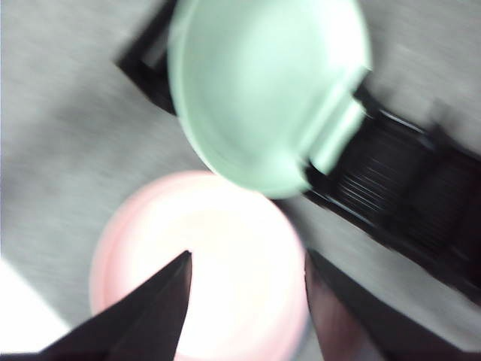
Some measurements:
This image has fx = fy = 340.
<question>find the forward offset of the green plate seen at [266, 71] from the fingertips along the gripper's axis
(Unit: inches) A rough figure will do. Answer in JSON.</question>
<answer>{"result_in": 9}</answer>
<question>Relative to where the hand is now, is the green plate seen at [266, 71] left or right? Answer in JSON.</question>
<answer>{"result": "right"}</answer>
